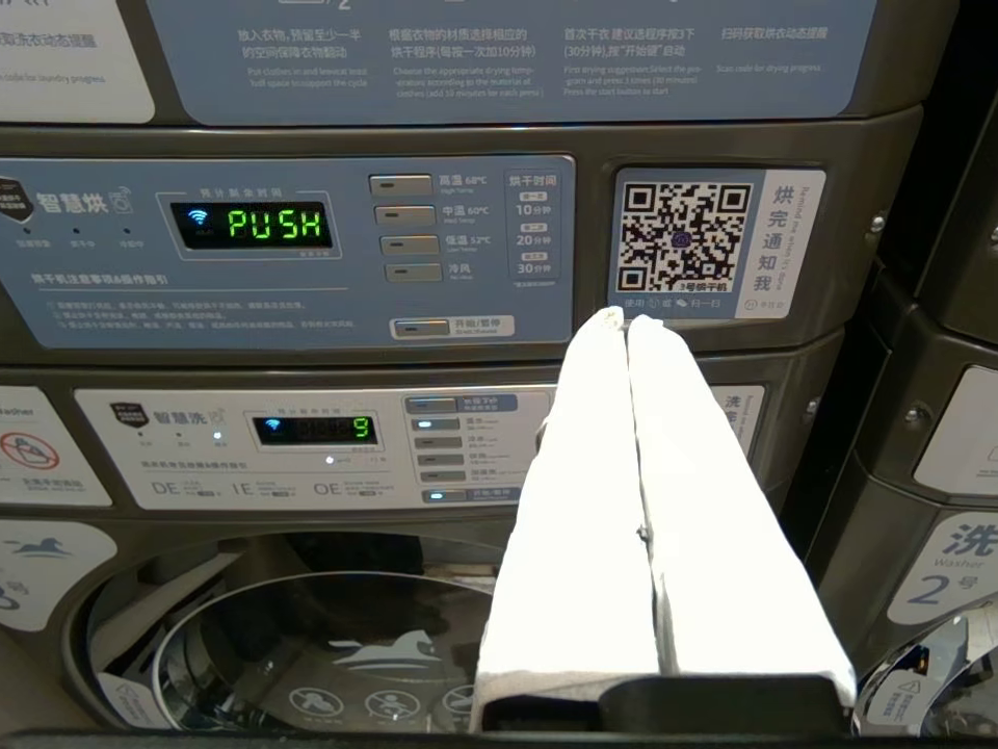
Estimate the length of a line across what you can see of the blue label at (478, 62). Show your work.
True span ≈ 28.1 cm
Opposite edges: (168, 62), (860, 62)
Span in pixels = 860 - 168 = 692 px
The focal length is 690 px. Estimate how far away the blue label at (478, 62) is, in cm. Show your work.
Depth = focal length · true span / span in pixels = 690 · 28.1 / 692 = 28.0 cm
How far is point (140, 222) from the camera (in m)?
0.31
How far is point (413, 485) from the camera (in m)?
0.43
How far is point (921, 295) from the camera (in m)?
0.42
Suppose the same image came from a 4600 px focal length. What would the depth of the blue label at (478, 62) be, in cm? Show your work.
Depth = focal length · true span / span in pixels = 4600 · 28.1 / 692 = 186.8 cm
